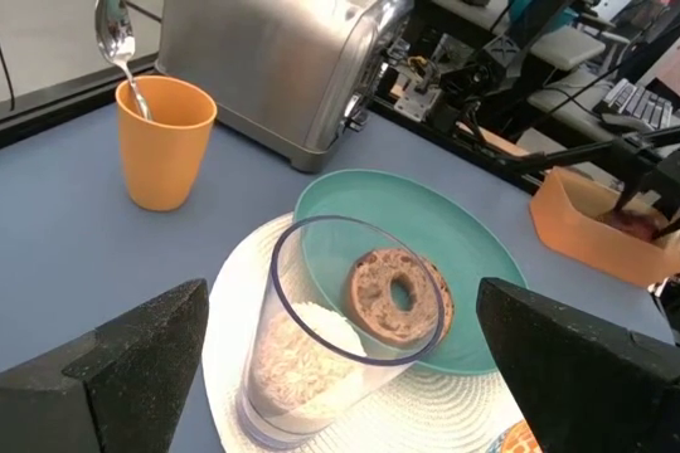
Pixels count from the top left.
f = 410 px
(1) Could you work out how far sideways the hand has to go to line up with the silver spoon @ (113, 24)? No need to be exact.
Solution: Left by 15cm.
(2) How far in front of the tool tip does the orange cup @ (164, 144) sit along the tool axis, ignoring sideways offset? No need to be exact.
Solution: 23cm.
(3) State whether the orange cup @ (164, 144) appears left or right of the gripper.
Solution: Left.
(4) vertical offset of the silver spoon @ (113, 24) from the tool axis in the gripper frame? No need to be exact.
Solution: Up by 10cm.
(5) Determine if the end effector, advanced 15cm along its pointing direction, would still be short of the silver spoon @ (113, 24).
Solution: Yes.
